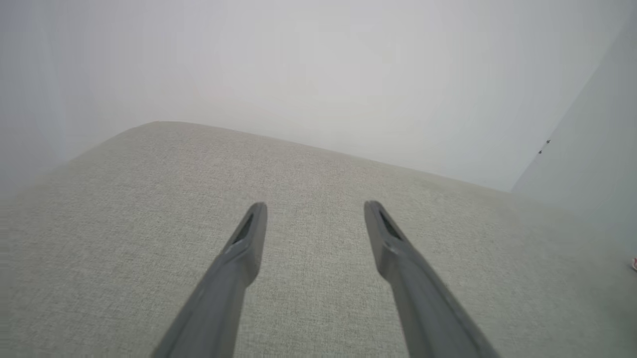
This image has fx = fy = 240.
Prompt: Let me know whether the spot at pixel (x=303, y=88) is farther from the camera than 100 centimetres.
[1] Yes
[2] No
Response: [2]

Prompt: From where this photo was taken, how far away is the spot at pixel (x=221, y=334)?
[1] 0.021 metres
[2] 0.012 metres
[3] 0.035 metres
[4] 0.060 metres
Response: [4]

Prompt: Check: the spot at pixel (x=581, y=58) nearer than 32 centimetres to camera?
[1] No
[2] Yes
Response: [1]

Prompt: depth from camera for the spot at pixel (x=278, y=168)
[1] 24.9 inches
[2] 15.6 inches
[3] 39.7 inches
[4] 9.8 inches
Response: [2]

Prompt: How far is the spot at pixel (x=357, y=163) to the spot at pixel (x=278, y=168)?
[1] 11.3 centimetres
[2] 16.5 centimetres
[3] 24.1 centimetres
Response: [2]

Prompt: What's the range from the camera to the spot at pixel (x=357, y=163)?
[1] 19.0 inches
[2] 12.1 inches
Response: [1]

